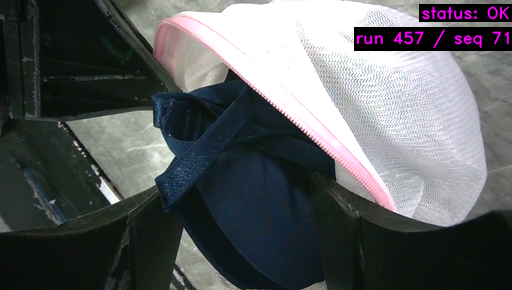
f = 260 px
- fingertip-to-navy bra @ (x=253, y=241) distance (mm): 35
